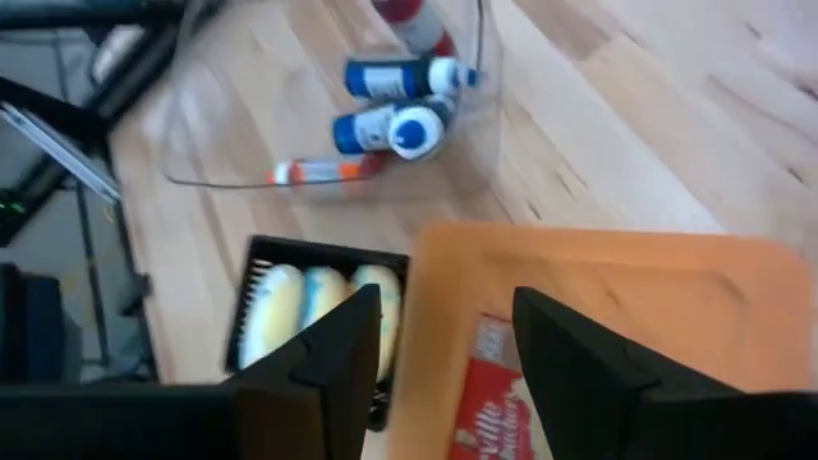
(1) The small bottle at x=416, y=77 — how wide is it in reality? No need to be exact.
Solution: 1 in
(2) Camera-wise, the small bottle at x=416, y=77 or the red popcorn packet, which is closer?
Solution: the red popcorn packet
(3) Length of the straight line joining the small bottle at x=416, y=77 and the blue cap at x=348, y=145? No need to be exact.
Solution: 3 in
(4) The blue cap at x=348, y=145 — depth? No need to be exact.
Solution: 13 in
